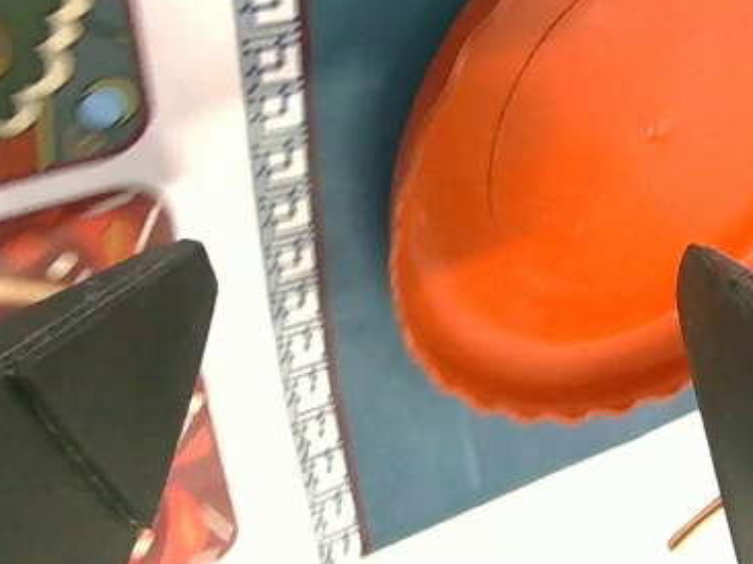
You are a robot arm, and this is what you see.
Operator: How far is the red-orange plate at pixel (692,62) displaced sideways from the gripper fingers?
Robot: 0.064 m to the right.
Operator: How far must the end effector move forward until its tips are level with the red-orange plate at pixel (692,62)?
Robot: 0.076 m.
